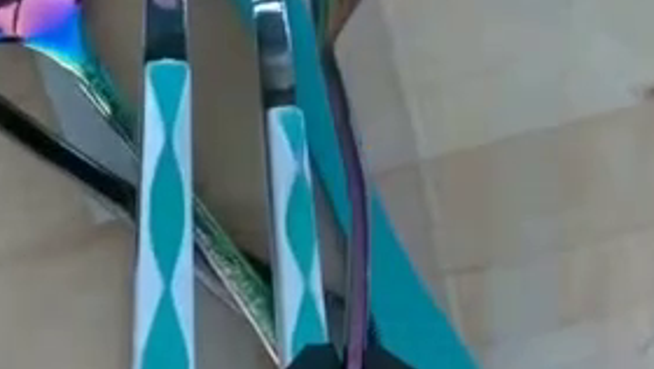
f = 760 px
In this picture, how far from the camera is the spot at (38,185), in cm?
I'd estimate 12.0 centimetres.

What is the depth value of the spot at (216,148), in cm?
I'd say 12.9 centimetres.

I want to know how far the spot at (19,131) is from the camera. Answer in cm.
Depth: 11.3 centimetres.

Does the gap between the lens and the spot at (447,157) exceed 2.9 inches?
Yes.

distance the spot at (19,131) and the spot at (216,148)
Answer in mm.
I get 32 millimetres.

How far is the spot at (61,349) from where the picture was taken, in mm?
About 131 millimetres.

